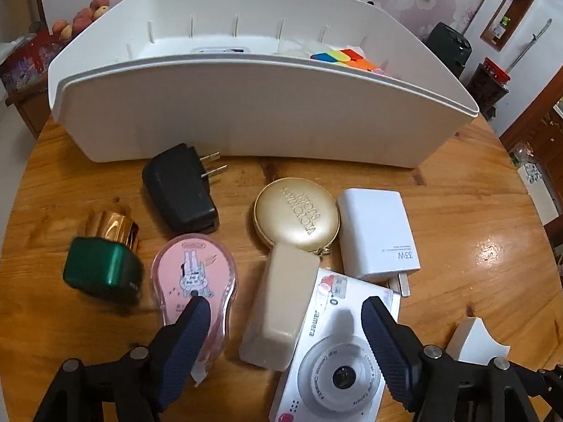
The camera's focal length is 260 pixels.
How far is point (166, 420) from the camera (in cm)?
10.1
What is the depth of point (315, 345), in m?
0.12
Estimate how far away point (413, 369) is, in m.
0.07
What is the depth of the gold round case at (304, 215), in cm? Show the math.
True span ~ 5.2 cm
Opposite edges: (253, 210), (340, 220)
Span in the image = sqrt((340 - 253)**2 + (220 - 210)**2) = 88 px
Distance from the camera = focal length * true span / span in the image = 260 * 5.2 / 88 = 15.4 cm
